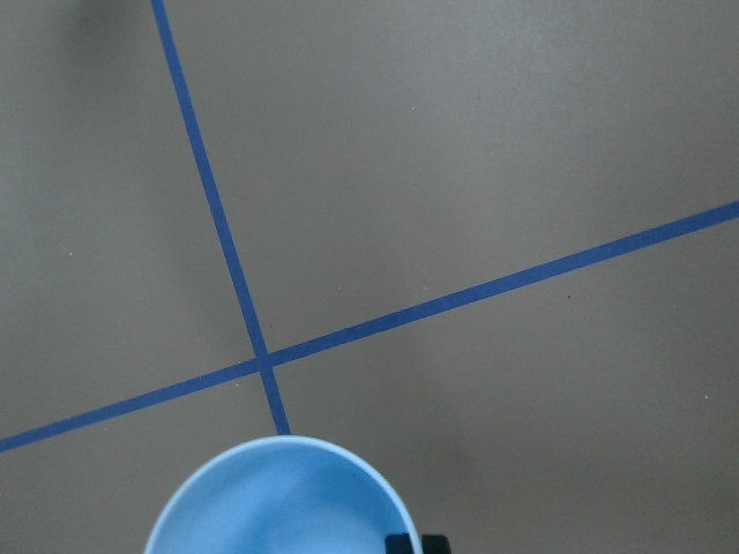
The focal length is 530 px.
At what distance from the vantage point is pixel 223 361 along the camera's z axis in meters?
0.396

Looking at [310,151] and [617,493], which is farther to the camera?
[310,151]

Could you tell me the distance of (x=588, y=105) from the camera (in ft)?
1.160

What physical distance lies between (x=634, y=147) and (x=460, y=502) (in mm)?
261

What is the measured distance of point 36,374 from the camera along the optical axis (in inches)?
16.86

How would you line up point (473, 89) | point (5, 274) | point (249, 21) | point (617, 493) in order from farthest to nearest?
point (5, 274) → point (249, 21) → point (473, 89) → point (617, 493)

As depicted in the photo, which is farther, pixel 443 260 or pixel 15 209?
pixel 15 209

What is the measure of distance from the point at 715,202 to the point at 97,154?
1.476 feet

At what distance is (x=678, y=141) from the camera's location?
34.1 centimetres

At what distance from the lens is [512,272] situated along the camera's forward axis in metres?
0.357

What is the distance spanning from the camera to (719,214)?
333 millimetres

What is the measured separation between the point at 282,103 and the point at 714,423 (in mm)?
361

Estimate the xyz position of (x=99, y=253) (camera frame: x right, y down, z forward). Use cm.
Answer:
(-21.4, -1.7, 42.3)

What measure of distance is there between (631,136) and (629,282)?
95 mm

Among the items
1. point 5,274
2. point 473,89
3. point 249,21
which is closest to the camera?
point 473,89

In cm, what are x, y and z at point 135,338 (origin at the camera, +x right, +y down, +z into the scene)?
(-18.1, 4.9, 41.2)

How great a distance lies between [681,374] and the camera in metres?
0.332

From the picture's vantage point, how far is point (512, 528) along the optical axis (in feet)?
1.144

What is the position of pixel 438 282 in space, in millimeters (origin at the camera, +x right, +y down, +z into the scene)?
(47, 5, 367)

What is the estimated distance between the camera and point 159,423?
1.324 feet

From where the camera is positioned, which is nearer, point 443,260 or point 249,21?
point 443,260

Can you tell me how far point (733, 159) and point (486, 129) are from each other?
15.4 centimetres

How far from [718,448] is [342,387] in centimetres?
24.1
